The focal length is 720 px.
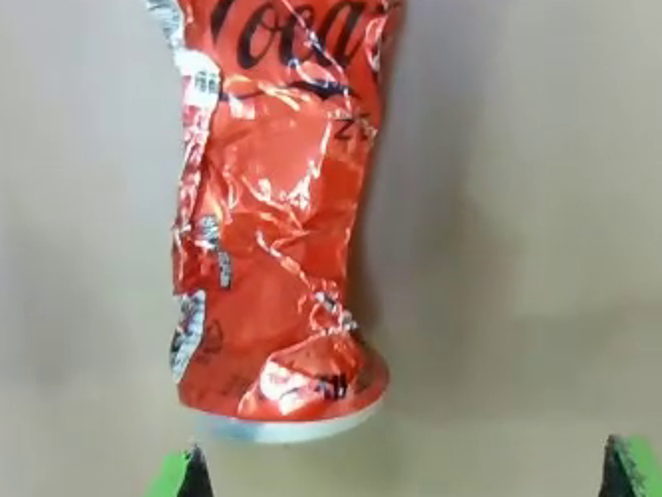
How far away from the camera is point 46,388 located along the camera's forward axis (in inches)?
7.99

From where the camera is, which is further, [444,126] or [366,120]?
[444,126]

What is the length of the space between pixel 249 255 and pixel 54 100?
81mm

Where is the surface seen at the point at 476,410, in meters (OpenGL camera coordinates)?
(0.041, -0.046, -0.199)

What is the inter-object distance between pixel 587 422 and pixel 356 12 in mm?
134

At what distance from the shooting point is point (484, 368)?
7.72 inches

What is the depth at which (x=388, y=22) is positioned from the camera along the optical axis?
148 mm

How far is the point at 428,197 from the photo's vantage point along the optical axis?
7.39 inches

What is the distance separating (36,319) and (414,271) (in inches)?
4.31

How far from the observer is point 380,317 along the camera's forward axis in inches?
7.65

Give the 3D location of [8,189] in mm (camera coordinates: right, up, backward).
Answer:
(-92, 17, -192)

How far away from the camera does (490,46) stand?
18.0 centimetres

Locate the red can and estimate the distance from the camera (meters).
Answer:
[271,259], 0.149 meters

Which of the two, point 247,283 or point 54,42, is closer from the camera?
point 247,283

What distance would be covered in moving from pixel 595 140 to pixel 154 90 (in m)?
0.12

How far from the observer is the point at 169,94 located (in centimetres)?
18.5

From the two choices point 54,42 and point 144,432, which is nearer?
point 54,42

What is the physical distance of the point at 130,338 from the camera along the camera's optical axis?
199mm
